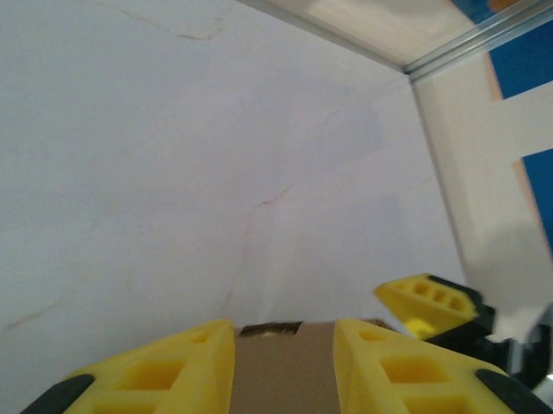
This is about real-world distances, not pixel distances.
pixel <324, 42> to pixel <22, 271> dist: 454 mm
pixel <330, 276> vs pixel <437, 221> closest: Pixel <330, 276>
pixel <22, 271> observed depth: 198 mm
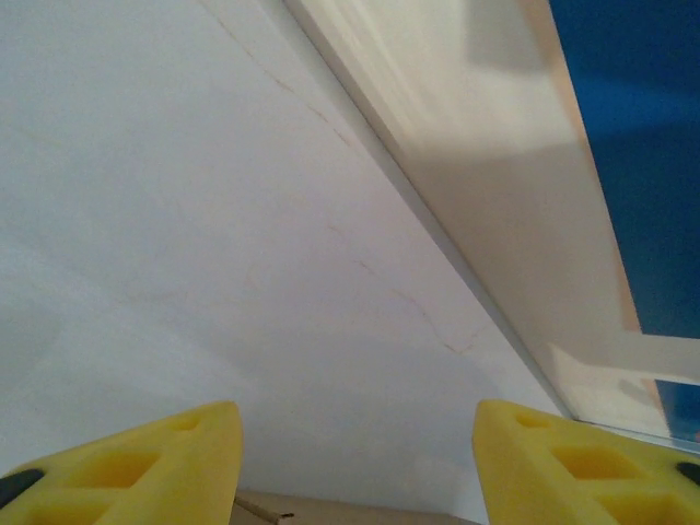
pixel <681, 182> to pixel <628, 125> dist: 61 mm
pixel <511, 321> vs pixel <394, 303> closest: Pixel <394, 303>
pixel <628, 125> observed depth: 258 mm
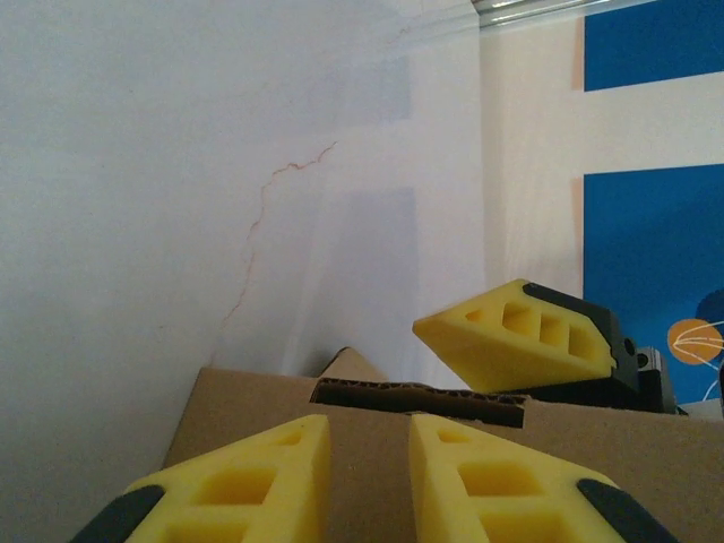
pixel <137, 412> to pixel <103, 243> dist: 51 mm
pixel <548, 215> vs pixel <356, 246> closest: Pixel <356, 246>
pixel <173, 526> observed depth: 56 mm
